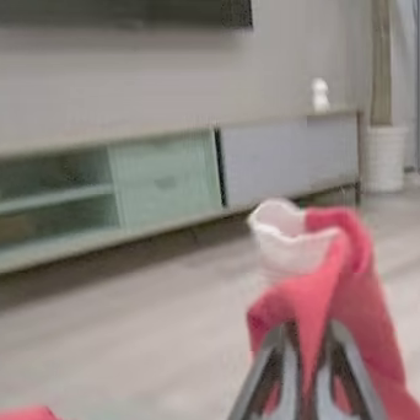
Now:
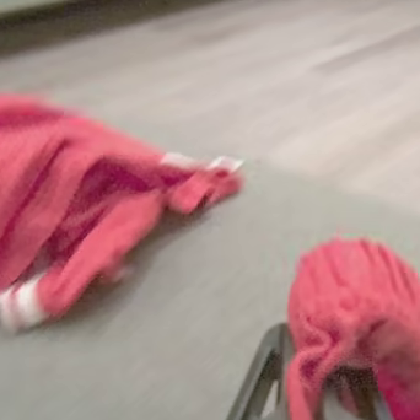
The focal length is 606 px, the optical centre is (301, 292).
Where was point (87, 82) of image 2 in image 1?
[119, 320]
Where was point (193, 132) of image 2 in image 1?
[216, 368]
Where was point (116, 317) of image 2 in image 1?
out of view
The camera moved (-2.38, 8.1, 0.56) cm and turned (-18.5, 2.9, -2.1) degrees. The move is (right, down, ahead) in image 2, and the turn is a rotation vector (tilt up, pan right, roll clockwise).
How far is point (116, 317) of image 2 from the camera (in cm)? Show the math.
Match in image 1: out of view, so can't triangulate
Depth ≈ 28.8 cm
